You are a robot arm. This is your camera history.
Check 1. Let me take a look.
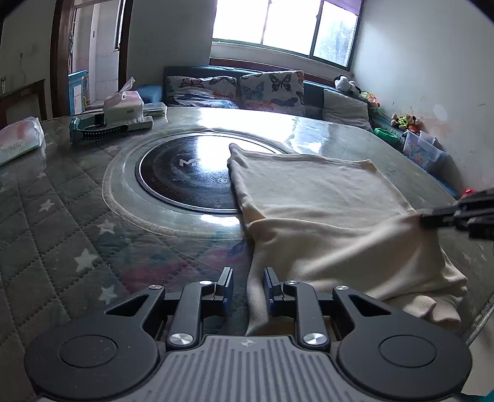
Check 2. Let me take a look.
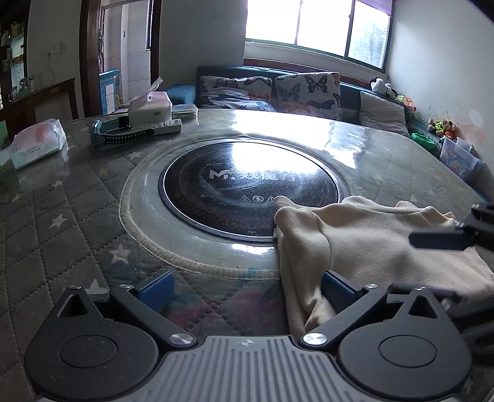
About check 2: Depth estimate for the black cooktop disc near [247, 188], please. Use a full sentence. The depth of the black cooktop disc near [247, 188] is 0.270 m.
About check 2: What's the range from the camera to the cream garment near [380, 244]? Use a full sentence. The distance between the camera and the cream garment near [380, 244] comes out to 0.175 m.
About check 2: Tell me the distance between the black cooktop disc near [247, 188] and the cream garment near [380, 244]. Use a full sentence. The estimated distance from the cream garment near [380, 244] to the black cooktop disc near [247, 188] is 0.161 m.
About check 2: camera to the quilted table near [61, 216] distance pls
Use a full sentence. Looking through the camera, the quilted table near [61, 216] is about 0.195 m away.
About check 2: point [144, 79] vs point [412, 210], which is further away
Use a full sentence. Seen from the camera, of point [144, 79] and point [412, 210] the further one is point [144, 79].
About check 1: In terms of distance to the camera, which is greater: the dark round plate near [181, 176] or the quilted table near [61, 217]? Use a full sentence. For the dark round plate near [181, 176] versus the quilted table near [61, 217], the deeper object is the dark round plate.
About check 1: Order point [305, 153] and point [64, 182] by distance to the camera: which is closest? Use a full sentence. For point [305, 153] versus point [64, 182], closer to the camera is point [64, 182].
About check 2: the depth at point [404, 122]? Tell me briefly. Looking through the camera, point [404, 122] is about 1.842 m away.
